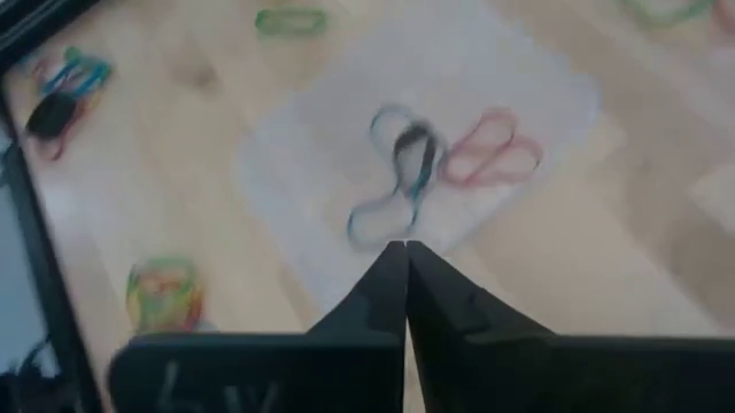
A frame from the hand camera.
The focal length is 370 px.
The distance from the camera to the spot at (439,269) is 88 mm.
The distance from the camera to the spot at (555,207) is 268 mm.
The distance from the camera to the spot at (93,41) is 427 mm.
The distance from the camera to the spot at (191,277) is 320 mm.
The distance from the camera to the spot at (219,117) is 357 mm.
